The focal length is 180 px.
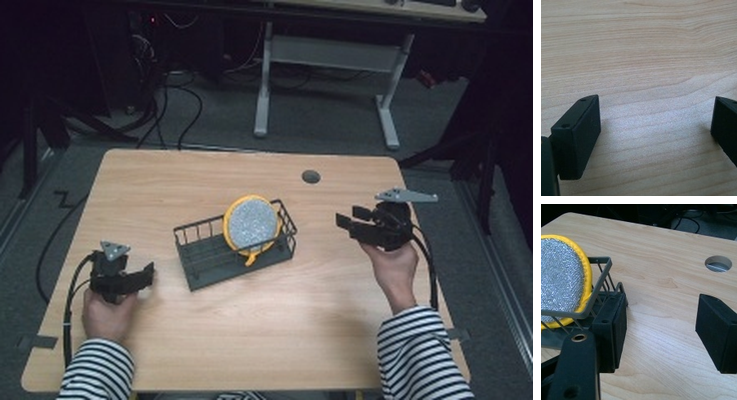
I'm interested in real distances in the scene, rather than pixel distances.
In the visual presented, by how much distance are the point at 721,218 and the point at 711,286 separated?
1641 mm

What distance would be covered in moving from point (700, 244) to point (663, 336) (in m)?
0.24

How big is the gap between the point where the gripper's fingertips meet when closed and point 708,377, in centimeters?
15.0

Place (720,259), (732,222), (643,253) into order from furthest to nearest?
(732,222) → (643,253) → (720,259)

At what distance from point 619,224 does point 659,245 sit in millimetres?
169

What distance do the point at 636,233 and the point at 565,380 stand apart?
450mm

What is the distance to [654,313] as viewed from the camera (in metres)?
0.29

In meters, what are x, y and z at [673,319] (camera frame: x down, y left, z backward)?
(0.027, -0.054, -0.274)

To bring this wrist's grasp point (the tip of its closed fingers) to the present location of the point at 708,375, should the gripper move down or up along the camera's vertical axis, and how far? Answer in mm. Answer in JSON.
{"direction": "down", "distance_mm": 85}

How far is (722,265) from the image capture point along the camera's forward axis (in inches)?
13.63

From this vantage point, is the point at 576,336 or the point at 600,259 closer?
the point at 576,336

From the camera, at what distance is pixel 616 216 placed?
1.44 m

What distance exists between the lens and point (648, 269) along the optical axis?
0.36 m

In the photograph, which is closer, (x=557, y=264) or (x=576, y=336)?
(x=576, y=336)

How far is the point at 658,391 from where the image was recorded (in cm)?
21.4

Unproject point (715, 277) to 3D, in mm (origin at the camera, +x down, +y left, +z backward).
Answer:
(-43, -138, -313)

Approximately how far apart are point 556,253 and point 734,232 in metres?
1.61

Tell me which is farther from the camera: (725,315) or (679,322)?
(679,322)

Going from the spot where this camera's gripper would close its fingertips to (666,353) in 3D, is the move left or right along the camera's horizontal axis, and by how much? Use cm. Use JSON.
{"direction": "right", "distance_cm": 2.3}

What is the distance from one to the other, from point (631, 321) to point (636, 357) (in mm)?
61

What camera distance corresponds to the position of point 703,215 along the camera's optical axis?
5.545 ft

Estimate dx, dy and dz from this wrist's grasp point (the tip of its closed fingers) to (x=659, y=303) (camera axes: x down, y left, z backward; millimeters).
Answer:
(-4, -21, -187)

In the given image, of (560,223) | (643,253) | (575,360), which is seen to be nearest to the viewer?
(575,360)

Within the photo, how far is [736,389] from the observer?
0.20m

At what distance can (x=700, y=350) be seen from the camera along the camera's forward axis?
0.23m

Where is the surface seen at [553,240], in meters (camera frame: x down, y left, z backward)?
(-0.074, 0.103, -0.220)

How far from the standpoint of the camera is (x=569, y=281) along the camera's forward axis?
0.22 metres
